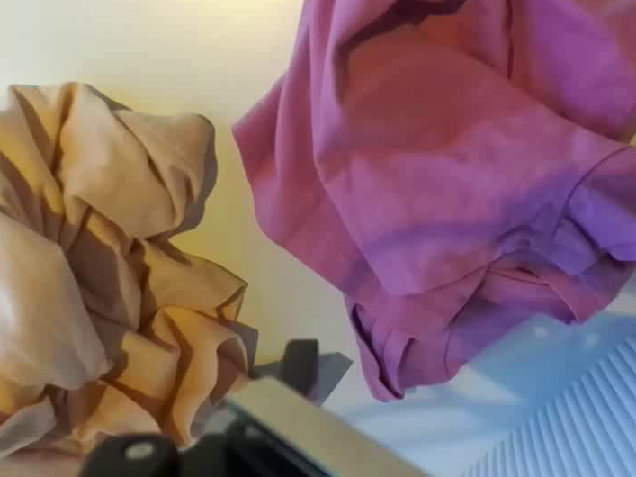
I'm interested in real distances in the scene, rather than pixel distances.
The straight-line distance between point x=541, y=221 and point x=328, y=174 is 10 cm.
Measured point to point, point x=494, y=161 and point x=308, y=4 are 11 cm apart.
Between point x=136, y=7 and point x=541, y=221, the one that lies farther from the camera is point x=136, y=7.
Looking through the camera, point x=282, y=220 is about 31 cm away.
